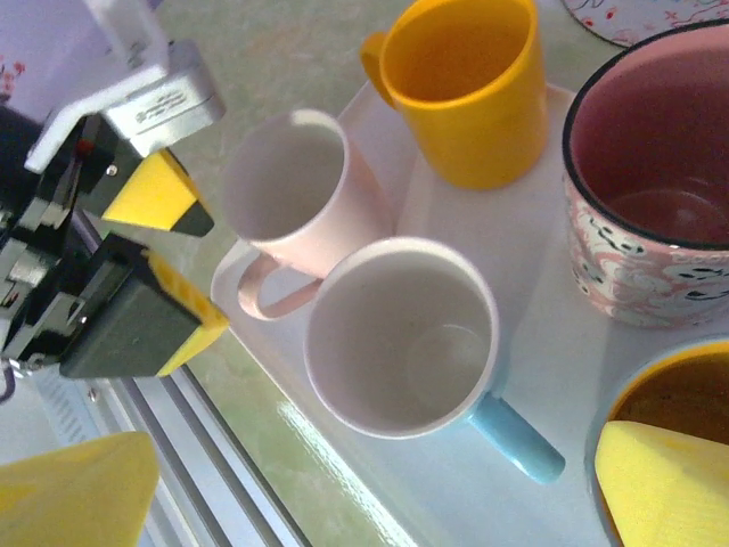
To push the pink patterned mug at (x=646, y=125) off the nearer of the photo's left and right edges, which side of it do I poke, left or right?
Answer:
left
If columns are counted from the image's left edge, is the blue handle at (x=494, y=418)'s column number minus the pink patterned mug at (x=646, y=125)'s negative or positive?
Answer:
negative
Is the blue handle lost if only the left half of the frame is kept?
Answer:
yes
Does the blue handle fall short of being as close to the camera as the yellow mug at (x=457, y=65)?
Answer:
no
